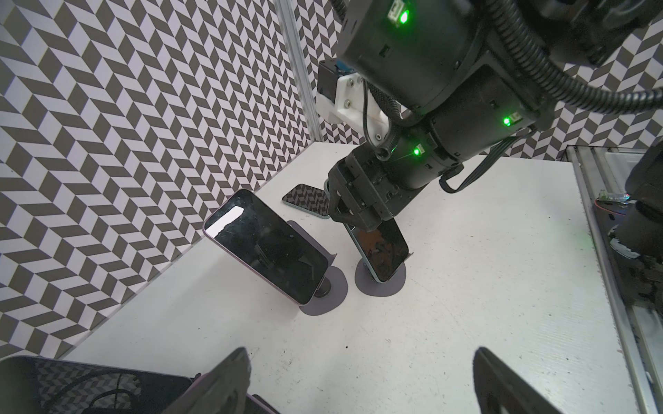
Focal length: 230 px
(1) What's the range from the camera to the teal-rimmed phone at (382, 251) in inches?
Solution: 12.6 inches
(2) With the gripper opened to 2 inches, will the purple-rimmed phone at (265, 246) fit between the fingers?
Solution: no
(3) What's the physical length of the purple-rimmed phone at (265, 246) in inches?
Solution: 6.0 inches
(4) The purple-rimmed phone at (265, 246) is how far from the teal-rimmed phone at (382, 251) in inches?
Solution: 6.0 inches
